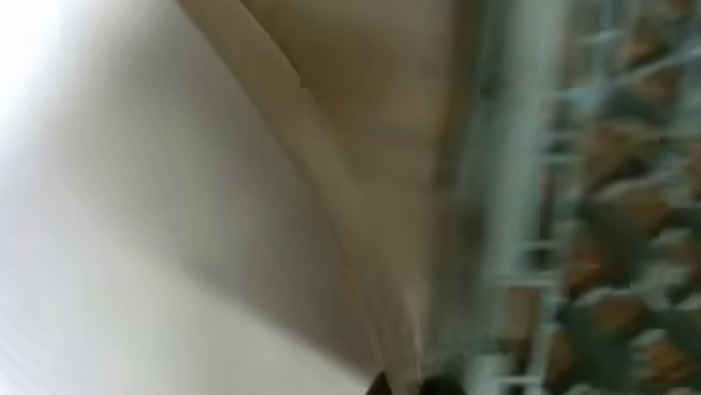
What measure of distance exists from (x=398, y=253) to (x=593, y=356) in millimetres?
110

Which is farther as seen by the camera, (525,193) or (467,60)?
(467,60)

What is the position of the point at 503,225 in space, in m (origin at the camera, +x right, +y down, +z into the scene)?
(0.048, 0.009, 0.188)

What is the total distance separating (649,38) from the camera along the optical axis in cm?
25.9

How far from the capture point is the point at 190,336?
0.131m

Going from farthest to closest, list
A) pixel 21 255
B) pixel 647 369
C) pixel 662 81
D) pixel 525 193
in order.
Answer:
pixel 647 369 > pixel 662 81 > pixel 525 193 > pixel 21 255

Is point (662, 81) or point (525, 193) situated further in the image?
point (662, 81)

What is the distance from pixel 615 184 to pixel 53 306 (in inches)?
9.21

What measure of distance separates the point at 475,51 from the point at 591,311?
0.138m

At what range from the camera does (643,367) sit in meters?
0.293

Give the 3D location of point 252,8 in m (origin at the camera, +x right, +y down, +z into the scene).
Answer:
(-0.043, -0.083, 0.272)

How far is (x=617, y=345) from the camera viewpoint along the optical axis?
0.956 feet

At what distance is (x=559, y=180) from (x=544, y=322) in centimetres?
7.1

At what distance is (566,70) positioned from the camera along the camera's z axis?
0.860 ft

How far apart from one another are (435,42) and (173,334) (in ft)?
0.612

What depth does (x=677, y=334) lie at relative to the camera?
0.948 ft

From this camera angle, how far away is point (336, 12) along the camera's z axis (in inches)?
10.64

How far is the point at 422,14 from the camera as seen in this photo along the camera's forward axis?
26.9 centimetres

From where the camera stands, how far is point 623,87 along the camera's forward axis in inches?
10.38

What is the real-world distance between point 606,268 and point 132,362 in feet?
0.737

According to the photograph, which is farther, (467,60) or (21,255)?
(467,60)

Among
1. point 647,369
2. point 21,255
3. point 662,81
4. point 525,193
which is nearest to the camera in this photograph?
point 21,255

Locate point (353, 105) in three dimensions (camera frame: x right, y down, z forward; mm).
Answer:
(2, -42, 281)
